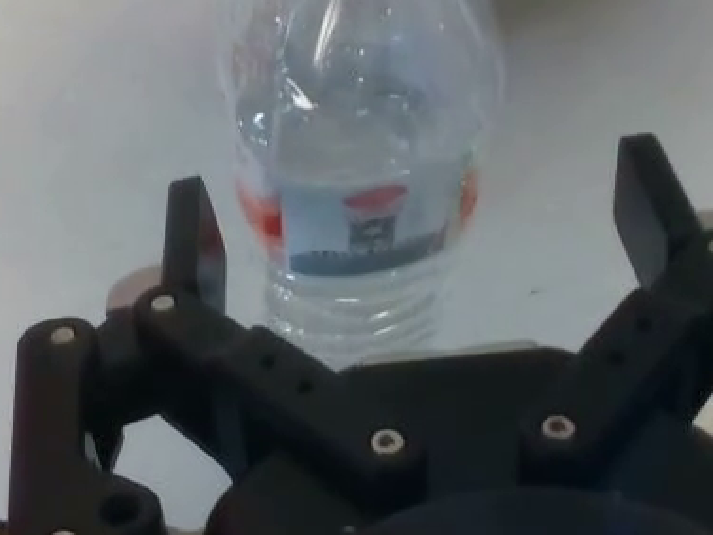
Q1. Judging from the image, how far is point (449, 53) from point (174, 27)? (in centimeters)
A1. ~9.3 cm.

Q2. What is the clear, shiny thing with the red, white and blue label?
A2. It is a clear plastic bottle.

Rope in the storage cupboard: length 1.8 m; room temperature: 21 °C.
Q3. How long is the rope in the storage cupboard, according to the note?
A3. 1.8 m long

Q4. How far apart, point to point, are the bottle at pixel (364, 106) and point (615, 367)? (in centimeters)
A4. ~11.0 cm.

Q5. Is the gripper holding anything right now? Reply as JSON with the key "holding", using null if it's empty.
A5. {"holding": null}

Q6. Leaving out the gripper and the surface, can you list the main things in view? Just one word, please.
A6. Bottle

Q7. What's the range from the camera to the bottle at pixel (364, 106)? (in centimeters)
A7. ~23.9 cm.

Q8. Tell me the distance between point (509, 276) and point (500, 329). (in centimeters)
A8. ~5.3 cm.

